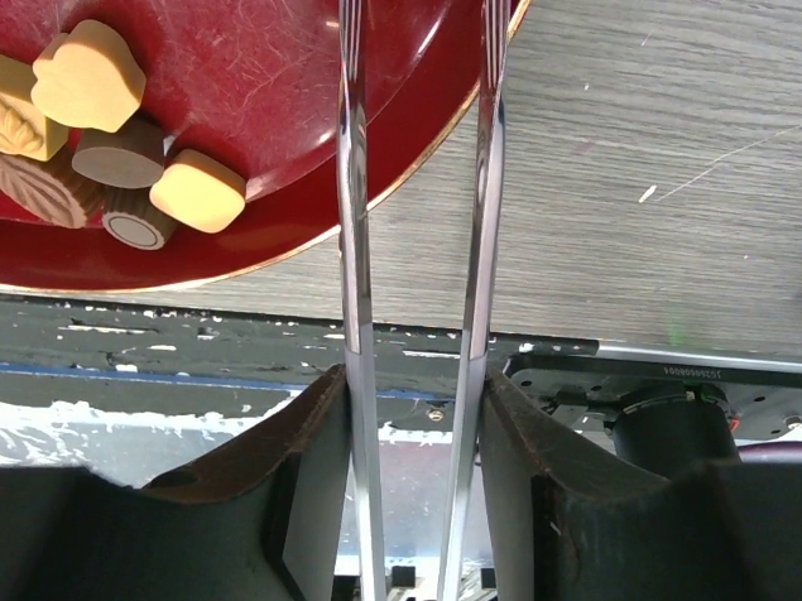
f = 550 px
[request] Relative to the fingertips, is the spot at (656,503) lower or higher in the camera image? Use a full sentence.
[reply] The spot at (656,503) is lower in the camera image.
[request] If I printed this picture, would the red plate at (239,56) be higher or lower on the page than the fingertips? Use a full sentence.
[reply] The red plate at (239,56) is higher in the picture.
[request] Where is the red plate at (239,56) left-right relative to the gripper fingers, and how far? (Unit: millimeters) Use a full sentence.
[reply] To line the gripper up with the red plate at (239,56), it needs to move 49mm left.
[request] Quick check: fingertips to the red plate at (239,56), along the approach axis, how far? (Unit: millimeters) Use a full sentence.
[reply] The forward distance from the fingertips along the gripper's axis to the red plate at (239,56) is 73mm.
